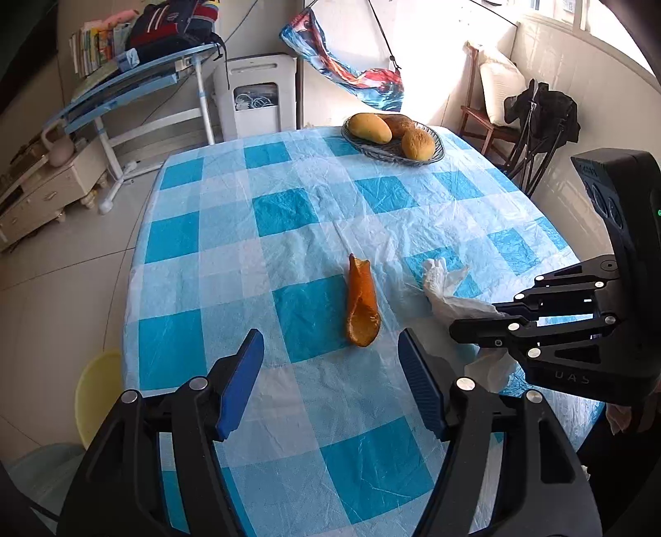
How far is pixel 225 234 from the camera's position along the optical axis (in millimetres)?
211

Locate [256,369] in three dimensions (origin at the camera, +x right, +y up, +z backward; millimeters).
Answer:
(-32, -45, -103)

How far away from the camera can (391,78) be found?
0.90 m

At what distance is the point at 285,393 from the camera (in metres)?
0.14

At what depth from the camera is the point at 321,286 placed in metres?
0.19

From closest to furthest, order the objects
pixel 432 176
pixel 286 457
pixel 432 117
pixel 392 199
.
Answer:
pixel 286 457, pixel 392 199, pixel 432 176, pixel 432 117

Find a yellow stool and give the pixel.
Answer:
(97, 397)

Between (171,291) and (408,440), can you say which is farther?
(171,291)

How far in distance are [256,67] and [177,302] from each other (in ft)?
3.54

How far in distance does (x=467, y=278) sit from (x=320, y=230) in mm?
135

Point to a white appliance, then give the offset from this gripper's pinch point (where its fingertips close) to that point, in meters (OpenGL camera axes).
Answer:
(256, 99), offset (-0.324, 0.790, -0.800)

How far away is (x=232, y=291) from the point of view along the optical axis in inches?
7.04

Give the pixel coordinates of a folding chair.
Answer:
[537, 132]

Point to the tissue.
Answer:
[450,298]

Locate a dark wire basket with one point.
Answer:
(393,145)

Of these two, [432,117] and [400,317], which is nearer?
[400,317]

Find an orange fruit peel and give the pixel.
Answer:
(362,307)

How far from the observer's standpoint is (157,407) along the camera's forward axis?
0.06 metres

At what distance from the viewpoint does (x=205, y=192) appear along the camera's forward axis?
0.805 ft

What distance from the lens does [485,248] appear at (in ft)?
0.72

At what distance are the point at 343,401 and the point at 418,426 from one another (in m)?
0.05

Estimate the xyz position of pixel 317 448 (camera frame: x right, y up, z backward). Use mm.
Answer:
(-6, -103, -119)

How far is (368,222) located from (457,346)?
13.3 centimetres
